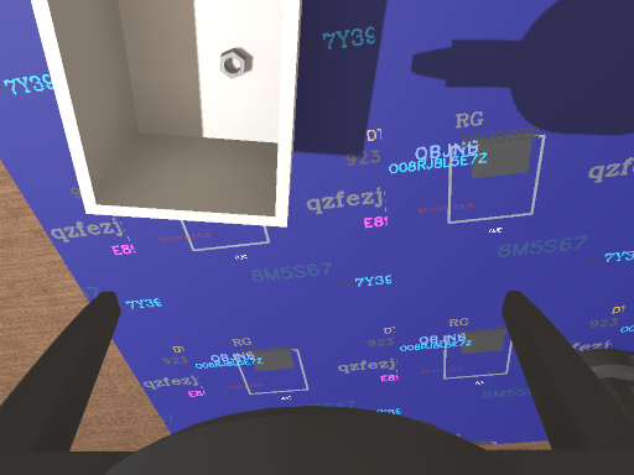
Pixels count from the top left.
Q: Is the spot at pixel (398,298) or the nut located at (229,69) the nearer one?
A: nut located at (229,69)
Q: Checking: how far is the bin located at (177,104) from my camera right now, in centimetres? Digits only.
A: 28.8
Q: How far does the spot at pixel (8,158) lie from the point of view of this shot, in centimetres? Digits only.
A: 31.4
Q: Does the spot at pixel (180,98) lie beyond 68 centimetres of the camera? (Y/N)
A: N
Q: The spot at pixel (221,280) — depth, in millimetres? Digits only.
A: 380
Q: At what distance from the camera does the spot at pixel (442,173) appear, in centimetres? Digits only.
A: 32.0
